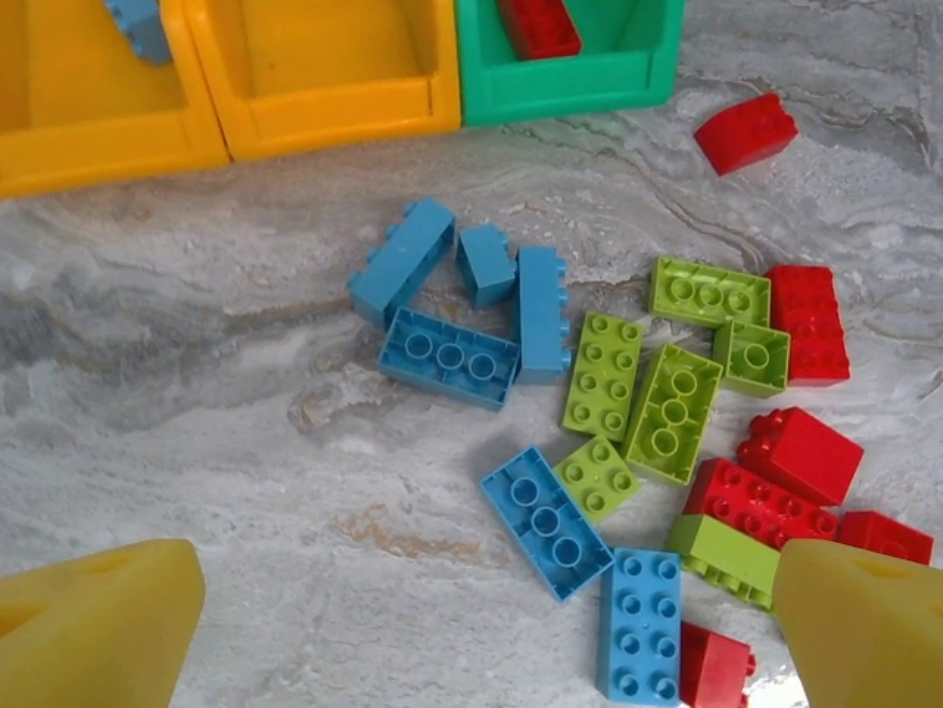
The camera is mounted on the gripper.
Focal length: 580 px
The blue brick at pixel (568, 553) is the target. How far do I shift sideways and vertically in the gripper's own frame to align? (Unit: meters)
0.038 m to the right, then 0.123 m down

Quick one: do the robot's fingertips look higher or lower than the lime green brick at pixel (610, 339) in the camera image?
Lower

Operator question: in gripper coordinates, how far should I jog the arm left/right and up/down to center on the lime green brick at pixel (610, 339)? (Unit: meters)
0.065 m to the right, then 0.051 m down

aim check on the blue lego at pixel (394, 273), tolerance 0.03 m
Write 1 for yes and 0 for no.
0

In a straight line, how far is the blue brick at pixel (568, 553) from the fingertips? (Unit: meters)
Approximately 0.183 m

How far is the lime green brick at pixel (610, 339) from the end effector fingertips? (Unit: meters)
Approximately 0.223 m

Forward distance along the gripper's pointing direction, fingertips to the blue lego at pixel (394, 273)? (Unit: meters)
Approximately 0.199 m

